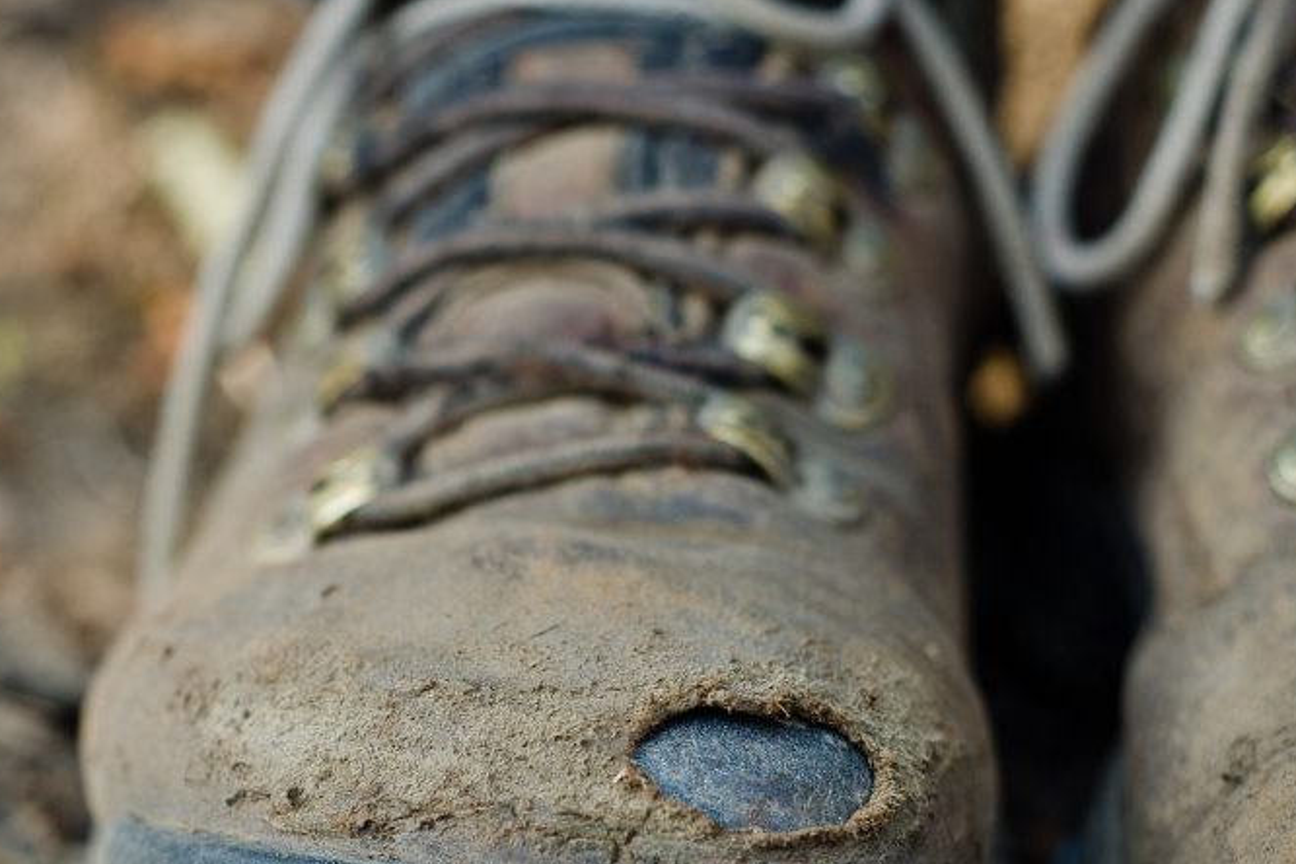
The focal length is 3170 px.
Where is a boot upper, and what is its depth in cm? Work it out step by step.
Location: (590, 481)
Opposite edges: (364, 855), (847, 61)
Size in pixels = sqrt((847 - 364)^2 + (855 - 61)^2) = 929 px
True size: about 11.7 cm
Depth = focal length * true size / size in pixels = 3170 * 11.7 / 929 = 39.9 cm
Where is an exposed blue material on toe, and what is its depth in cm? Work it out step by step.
Location: (757, 771)
Opposite edges: (635, 752), (872, 787)
Size in pixels = sqrt((872 - 635)^2 + (787 - 752)^2) = 240 px
True size: about 2.7 cm
Depth = focal length * true size / size in pixels = 3170 * 2.7 / 240 = 35.7 cm
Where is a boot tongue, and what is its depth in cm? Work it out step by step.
Location: (561, 197)
Opposite edges: (479, 458), (623, 22)
Size in pixels = sqrt((623 - 479)^2 + (458 - 22)^2) = 459 px
True size: about 6.3 cm
Depth = focal length * true size / size in pixels = 3170 * 6.3 / 459 = 43.5 cm
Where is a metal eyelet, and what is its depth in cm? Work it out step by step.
Location: (777, 339)
Opposite edges: (730, 304), (820, 372)
Size in pixels = sqrt((820 - 730)^2 + (372 - 304)^2) = 113 px
True size: about 1.5 cm
Depth = focal length * true size / size in pixels = 3170 * 1.5 / 113 = 42.1 cm
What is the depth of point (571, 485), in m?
0.394
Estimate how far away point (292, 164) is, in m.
0.476
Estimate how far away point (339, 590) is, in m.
0.378
